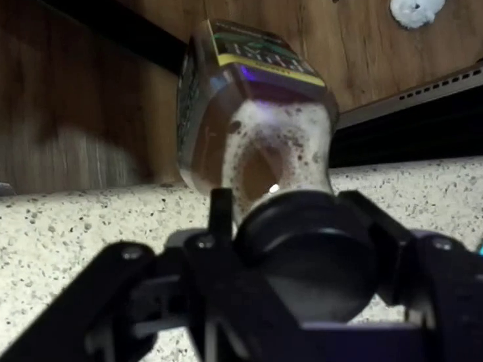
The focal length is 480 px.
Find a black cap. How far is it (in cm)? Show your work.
Location: (303, 237)
Endpoints: (265, 202), (364, 307)
Size in pixels = √((364 - 265)² + (307 - 202)²) = 144 px
Real size ≈ 4.1 cm
Distance from the camera = focal length × real size / size in pixels = 480 × 4.1 / 144 = 13.7 cm
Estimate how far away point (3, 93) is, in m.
1.051
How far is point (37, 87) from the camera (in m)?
1.072
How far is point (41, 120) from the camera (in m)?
1.067
